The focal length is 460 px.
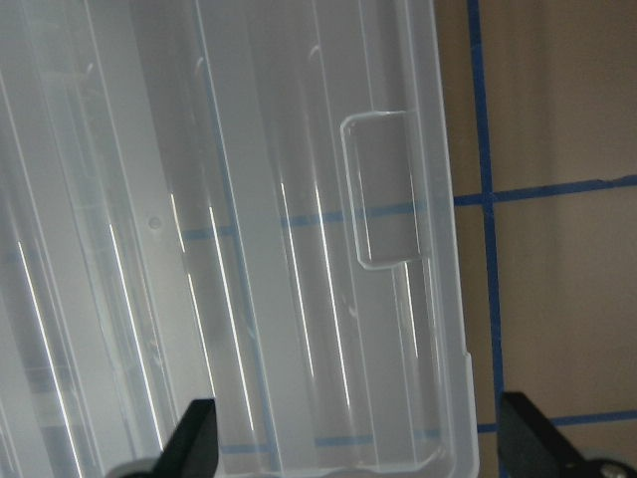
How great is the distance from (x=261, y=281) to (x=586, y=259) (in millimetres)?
309

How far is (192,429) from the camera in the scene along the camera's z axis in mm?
125

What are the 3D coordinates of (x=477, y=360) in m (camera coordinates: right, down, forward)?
(0.158, 0.123, 0.467)

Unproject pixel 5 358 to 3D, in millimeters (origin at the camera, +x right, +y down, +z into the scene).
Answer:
(-289, 110, 422)

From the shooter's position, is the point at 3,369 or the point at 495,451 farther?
the point at 495,451

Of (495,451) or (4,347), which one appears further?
(495,451)

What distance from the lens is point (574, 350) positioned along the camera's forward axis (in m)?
0.457

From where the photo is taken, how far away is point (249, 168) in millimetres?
416

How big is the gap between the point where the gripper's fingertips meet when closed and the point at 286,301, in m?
0.281

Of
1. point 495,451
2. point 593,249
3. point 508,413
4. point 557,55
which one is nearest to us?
point 508,413

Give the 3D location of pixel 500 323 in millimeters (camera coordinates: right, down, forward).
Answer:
(177, 83, 457)

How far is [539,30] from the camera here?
400 millimetres

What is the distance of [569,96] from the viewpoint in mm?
410

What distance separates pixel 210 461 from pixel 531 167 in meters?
0.388

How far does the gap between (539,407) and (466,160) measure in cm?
26.5

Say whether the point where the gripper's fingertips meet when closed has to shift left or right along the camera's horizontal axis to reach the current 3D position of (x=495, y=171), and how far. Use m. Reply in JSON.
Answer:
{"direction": "right", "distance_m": 0.149}

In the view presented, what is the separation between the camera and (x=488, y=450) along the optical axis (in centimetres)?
48.6

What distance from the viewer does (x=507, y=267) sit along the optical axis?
0.445 metres

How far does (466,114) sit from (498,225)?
0.108m

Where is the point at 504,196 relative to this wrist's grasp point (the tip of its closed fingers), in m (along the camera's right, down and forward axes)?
(0.159, -0.097, 0.271)

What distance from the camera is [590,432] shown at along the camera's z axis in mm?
475

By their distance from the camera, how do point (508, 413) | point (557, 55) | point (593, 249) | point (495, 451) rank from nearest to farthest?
point (508, 413) → point (557, 55) → point (593, 249) → point (495, 451)

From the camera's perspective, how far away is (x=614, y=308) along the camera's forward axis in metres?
0.447

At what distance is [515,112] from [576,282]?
0.173m

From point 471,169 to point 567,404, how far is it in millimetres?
262

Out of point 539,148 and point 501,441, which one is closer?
point 501,441

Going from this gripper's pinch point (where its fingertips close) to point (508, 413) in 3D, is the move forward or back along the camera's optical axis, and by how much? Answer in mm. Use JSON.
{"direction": "back", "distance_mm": 23}
